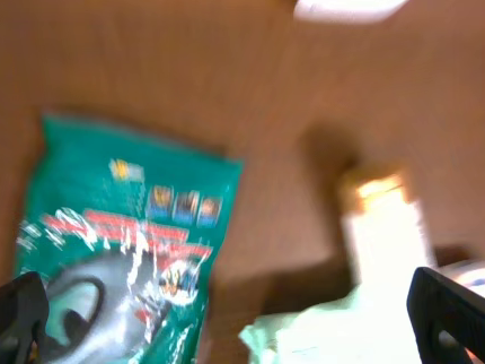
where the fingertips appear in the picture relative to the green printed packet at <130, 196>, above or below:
below
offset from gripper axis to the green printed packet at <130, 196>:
62 mm left, 48 mm down
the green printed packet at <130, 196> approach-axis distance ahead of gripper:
125 mm
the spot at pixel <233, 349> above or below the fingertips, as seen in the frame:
below
